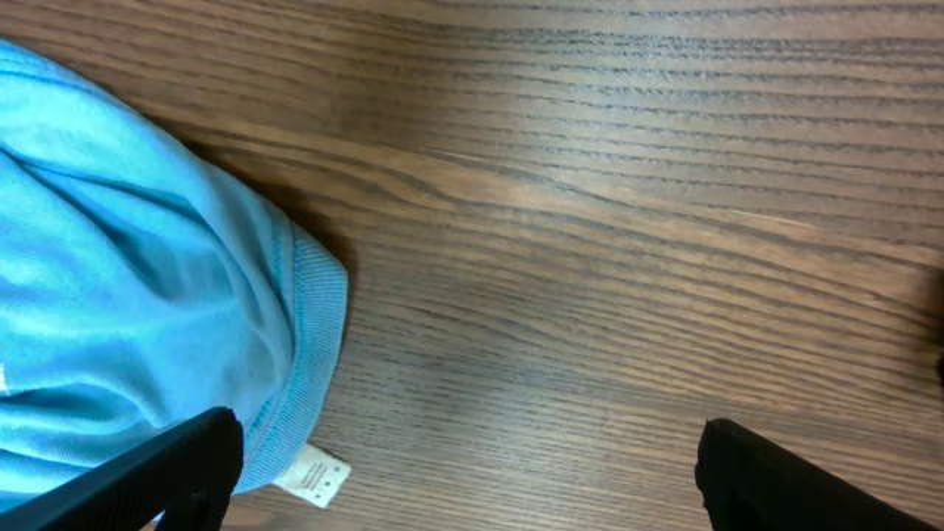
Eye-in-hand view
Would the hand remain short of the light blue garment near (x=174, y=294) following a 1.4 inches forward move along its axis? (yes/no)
yes

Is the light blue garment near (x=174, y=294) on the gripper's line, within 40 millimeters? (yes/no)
no

